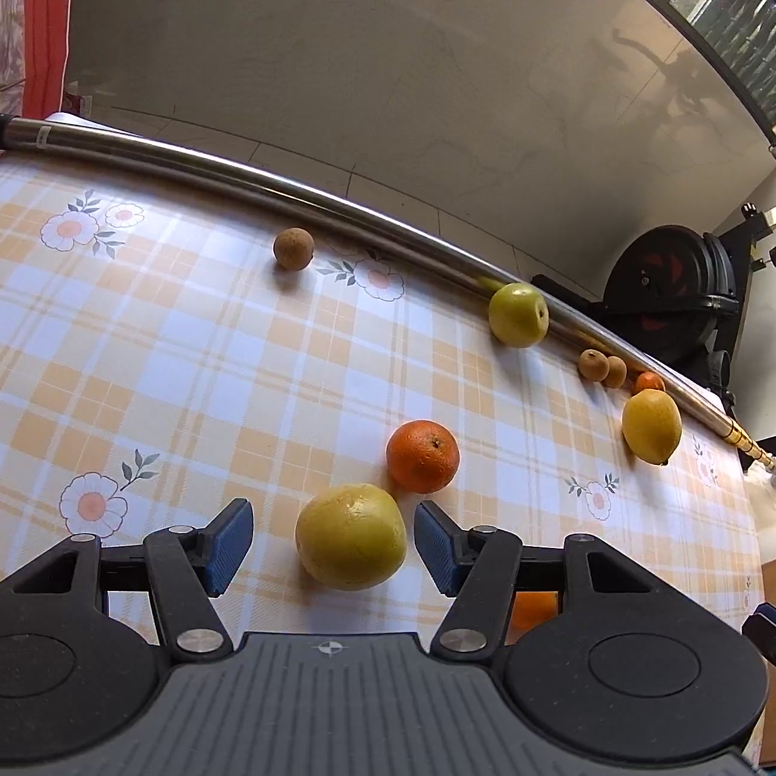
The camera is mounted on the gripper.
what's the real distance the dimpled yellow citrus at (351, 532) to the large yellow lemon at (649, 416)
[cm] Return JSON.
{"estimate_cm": 28.5}
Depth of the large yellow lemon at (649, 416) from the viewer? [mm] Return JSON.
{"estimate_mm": 295}
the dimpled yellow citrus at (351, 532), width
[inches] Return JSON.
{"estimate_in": 1.7}
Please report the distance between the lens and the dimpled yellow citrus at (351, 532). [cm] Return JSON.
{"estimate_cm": 16.4}
